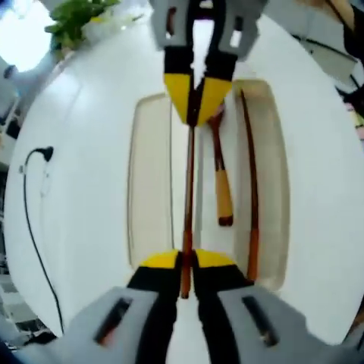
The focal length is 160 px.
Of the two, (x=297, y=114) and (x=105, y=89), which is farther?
(x=105, y=89)

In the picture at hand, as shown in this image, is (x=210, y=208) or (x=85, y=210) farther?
(x=85, y=210)

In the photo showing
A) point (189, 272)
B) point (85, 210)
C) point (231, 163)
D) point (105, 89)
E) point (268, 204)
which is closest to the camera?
point (189, 272)

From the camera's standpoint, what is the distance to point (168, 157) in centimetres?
18.2

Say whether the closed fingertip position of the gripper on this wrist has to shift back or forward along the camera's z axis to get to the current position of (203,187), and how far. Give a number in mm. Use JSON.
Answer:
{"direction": "forward", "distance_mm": 39}

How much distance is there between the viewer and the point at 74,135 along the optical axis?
25.2 cm

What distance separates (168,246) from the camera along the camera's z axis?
0.158m

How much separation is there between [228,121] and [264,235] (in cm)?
13.4

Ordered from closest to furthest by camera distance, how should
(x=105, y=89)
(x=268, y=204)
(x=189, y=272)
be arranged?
1. (x=189, y=272)
2. (x=268, y=204)
3. (x=105, y=89)

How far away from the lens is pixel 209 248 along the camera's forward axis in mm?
148

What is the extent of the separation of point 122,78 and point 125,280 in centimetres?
35.2

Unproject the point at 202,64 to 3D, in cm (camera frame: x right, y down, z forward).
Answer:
(3.3, -20.0, 21.3)

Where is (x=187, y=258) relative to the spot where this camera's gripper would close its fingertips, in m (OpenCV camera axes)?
(0.002, 0.011, -0.011)

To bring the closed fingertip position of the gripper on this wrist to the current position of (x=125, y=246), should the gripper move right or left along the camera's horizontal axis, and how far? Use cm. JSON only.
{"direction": "left", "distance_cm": 7.0}

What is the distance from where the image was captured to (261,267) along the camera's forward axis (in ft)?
0.416

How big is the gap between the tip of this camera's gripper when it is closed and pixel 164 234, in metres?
0.044

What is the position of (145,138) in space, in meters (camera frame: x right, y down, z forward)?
(-0.047, -0.056, 0.198)

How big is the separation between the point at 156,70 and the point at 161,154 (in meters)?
0.181

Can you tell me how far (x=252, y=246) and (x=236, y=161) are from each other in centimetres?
8.9

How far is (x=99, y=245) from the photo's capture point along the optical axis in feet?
0.595

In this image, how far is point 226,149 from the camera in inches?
6.56

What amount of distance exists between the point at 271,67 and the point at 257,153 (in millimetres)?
174

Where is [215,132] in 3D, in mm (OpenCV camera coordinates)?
(38, -55, 169)

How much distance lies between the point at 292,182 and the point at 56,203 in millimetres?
366

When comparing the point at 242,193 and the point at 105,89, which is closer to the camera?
the point at 242,193

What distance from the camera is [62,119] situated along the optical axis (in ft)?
0.955

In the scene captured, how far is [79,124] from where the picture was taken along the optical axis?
25.6cm
